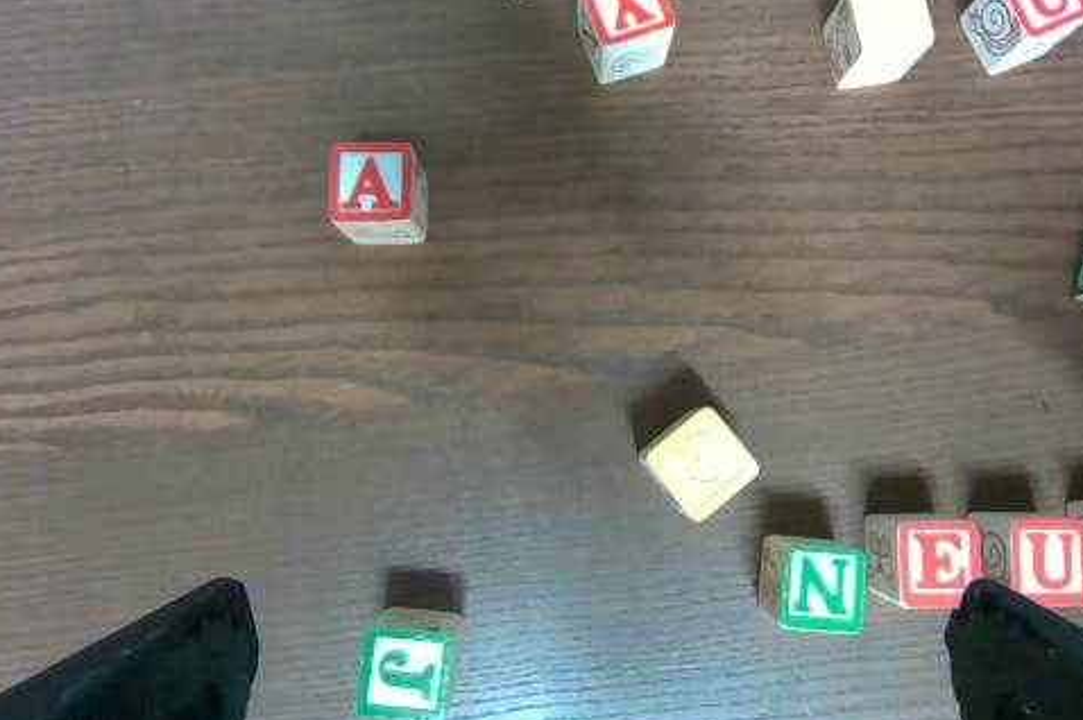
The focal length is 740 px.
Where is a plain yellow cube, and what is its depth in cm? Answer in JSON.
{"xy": [698, 463], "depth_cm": 26.0}
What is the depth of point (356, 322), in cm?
29.0
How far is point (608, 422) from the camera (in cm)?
29.1
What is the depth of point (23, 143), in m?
0.291
